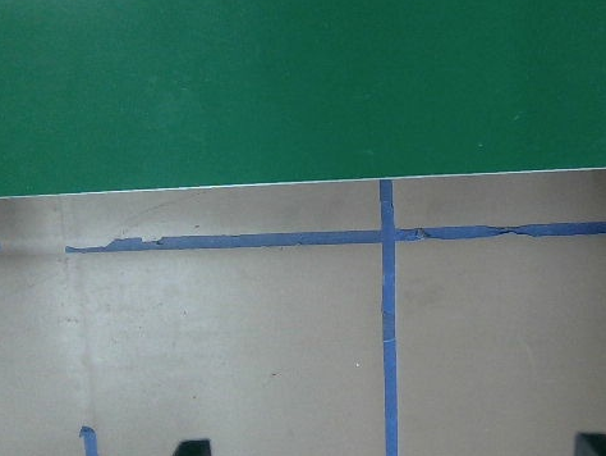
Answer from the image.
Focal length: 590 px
Q1. What's the camera depth reading for the point at (109,1)? No need to be exact.
A1. 38cm

Q2. camera to the point at (489,58) distance pls
No need to be exact.
A2. 36cm

Q3. What distance is there between the point at (489,58) and the point at (21,247)? No need to be exact.
A3. 37cm

Q4. Need depth of the point at (468,53) from the camera. No need to be exact.
A4. 36cm

Q5. Estimate the distance between the camera and the point at (7,395). No need to be exact.
A5. 49cm

Q6. I need to know: is the point at (226,64) nearer the camera than the point at (21,247) is?
A6. yes

Q7. How far away from the viewer does the point at (114,319) sit? No need to be exact.
A7. 48cm

